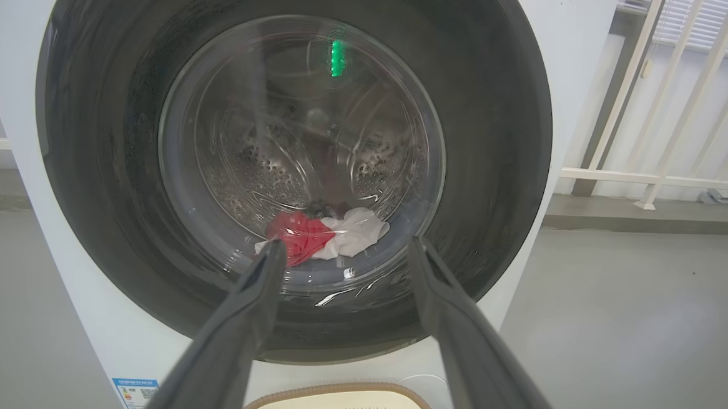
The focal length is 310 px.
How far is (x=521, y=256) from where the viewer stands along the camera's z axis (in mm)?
403

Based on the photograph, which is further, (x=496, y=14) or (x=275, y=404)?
(x=275, y=404)

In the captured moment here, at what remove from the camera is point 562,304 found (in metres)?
0.888

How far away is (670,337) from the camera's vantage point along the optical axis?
2.582 ft

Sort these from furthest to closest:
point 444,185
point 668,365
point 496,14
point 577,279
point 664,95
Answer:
point 664,95
point 577,279
point 668,365
point 444,185
point 496,14

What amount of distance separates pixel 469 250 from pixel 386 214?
0.134m

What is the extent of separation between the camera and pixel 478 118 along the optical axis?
0.290 meters

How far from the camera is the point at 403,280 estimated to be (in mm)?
369

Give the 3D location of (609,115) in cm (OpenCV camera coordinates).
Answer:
(111.0, -40.6, 136.8)

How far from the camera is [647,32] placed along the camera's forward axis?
1.244 metres

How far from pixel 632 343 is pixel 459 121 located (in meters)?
0.883

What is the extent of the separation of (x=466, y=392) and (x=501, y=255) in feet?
1.012

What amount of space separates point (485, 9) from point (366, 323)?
0.344 metres

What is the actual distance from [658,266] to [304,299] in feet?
4.626

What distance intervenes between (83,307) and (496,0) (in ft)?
1.828

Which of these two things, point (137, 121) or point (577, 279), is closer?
point (137, 121)

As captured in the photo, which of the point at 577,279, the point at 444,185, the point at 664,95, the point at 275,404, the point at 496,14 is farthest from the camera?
the point at 664,95

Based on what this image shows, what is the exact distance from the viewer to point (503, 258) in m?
0.339

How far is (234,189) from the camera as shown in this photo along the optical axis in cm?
40.2

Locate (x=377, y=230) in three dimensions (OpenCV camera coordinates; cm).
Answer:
(2.0, 3.8, 43.9)

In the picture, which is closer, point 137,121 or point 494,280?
point 137,121

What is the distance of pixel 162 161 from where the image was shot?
12.31 inches

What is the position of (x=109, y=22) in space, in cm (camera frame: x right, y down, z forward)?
(-19.8, -14.3, 22.7)
